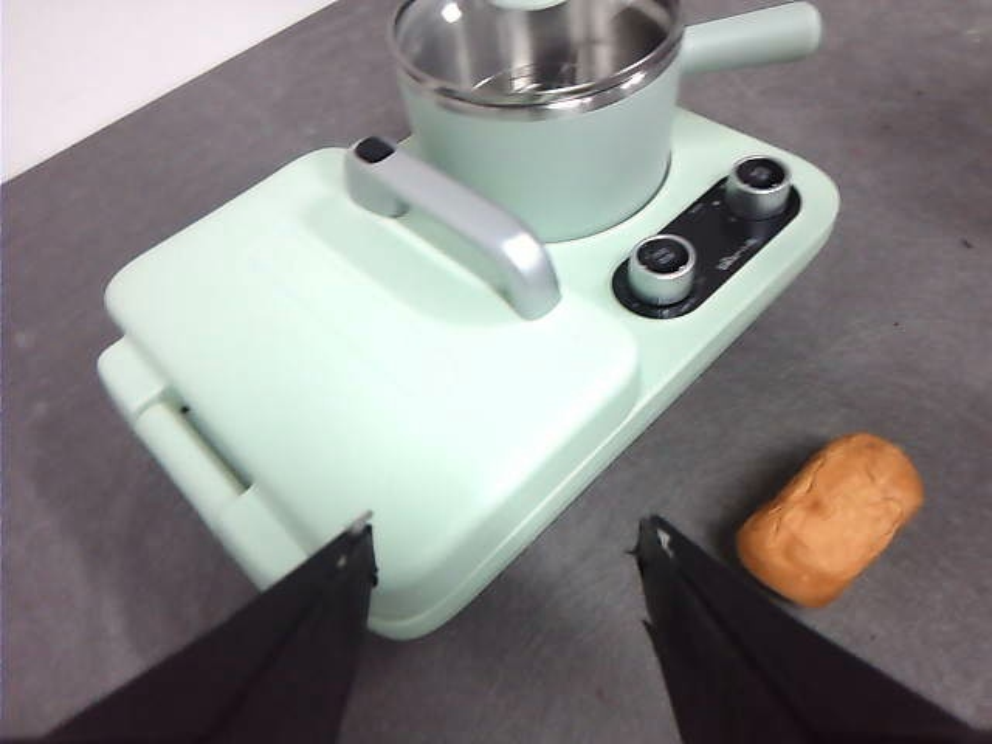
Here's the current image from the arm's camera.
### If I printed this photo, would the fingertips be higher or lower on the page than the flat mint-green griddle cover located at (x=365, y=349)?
In the photo, the fingertips appear lower than the flat mint-green griddle cover located at (x=365, y=349).

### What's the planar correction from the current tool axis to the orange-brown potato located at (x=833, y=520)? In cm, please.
Move the gripper 14.2 centimeters to the right and 9.7 centimeters down.

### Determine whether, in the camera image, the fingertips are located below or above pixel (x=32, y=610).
In the camera image, the fingertips are above pixel (x=32, y=610).

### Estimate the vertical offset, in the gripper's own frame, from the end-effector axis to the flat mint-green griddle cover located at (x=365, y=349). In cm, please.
Shift 3.3 centimeters down.

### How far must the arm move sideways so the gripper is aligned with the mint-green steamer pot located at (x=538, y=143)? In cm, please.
About 1.5 centimeters to the right, I think.

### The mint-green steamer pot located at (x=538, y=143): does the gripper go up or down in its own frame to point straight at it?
It's up.

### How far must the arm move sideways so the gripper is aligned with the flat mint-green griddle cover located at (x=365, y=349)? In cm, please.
About 6.7 centimeters to the left, I think.

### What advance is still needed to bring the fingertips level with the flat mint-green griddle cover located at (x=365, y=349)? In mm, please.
197 millimeters ahead.

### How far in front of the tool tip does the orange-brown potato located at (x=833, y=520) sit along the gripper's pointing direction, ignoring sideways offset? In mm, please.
Approx. 152 millimeters.

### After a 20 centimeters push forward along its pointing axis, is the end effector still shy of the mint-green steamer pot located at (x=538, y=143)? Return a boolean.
True

